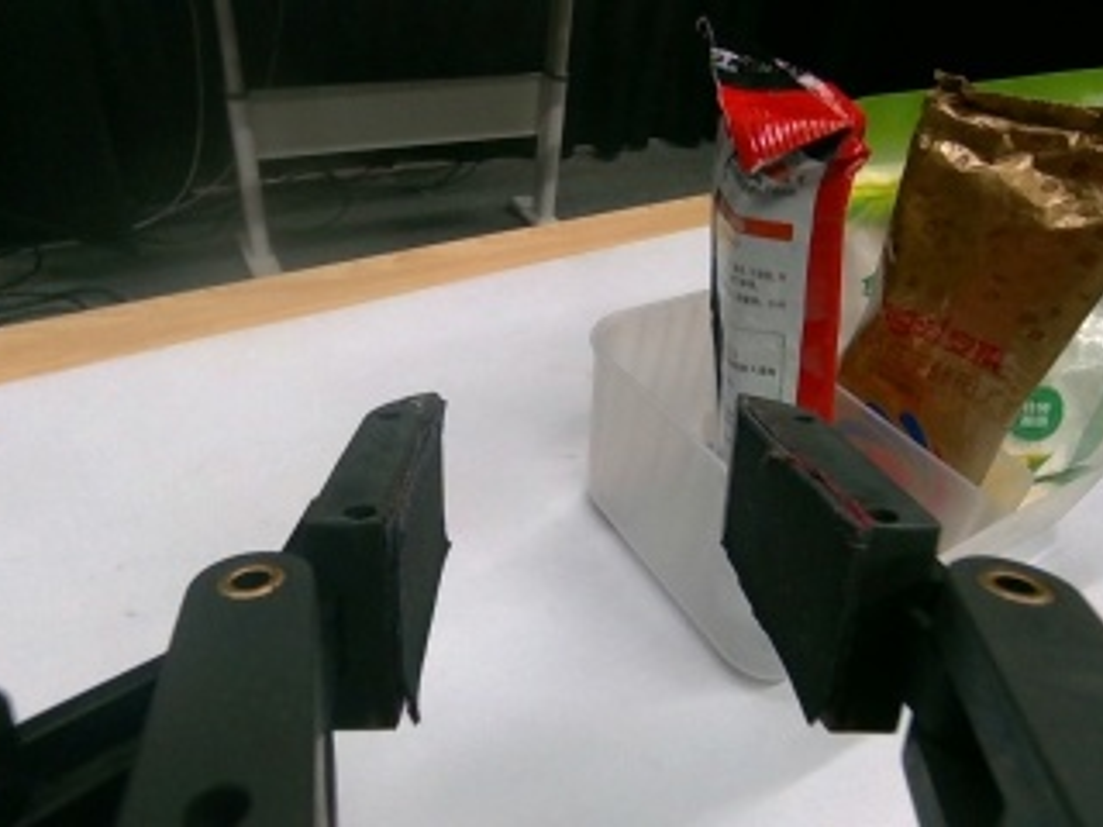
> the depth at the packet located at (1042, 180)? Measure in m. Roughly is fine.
around 0.26 m
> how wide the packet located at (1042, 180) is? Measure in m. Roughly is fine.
around 0.08 m
